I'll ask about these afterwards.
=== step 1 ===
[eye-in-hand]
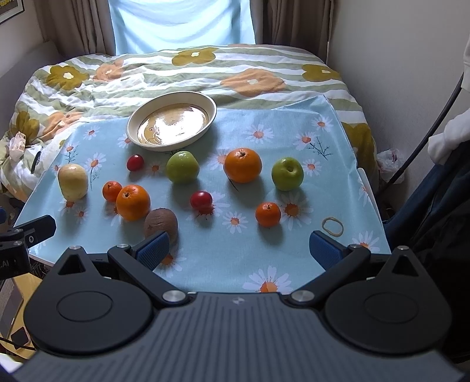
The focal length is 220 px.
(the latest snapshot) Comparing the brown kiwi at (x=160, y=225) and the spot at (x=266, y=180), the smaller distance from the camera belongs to the brown kiwi at (x=160, y=225).
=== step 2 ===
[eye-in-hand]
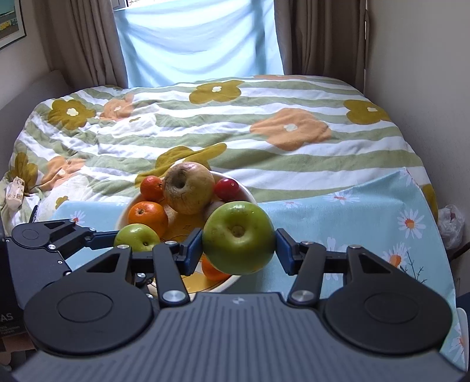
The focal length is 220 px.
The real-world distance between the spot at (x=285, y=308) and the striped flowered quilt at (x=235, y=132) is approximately 0.744 meters.
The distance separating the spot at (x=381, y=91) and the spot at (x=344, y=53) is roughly 0.349 meters.
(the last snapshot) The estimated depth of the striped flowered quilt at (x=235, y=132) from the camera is 0.767 meters.
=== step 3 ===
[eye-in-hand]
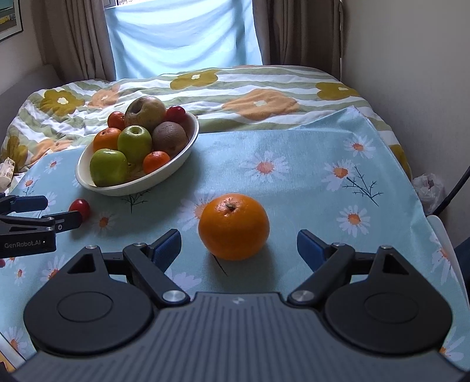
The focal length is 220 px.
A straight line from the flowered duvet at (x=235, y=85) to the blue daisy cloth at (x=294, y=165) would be 0.790 meters long.
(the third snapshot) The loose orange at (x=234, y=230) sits 0.163 meters from the camera.
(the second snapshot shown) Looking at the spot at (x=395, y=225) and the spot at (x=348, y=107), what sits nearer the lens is the spot at (x=395, y=225).
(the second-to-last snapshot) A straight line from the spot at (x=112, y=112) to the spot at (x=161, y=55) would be 0.573 meters long.
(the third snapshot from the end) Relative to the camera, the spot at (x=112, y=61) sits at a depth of 1.169 meters.
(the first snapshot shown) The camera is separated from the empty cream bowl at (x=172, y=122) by 0.459 meters.
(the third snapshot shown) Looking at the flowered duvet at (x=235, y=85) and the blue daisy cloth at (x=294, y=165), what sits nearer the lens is the blue daisy cloth.
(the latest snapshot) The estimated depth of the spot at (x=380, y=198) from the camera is 0.218 meters.
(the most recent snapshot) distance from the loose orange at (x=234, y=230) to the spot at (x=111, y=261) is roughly 0.100 meters
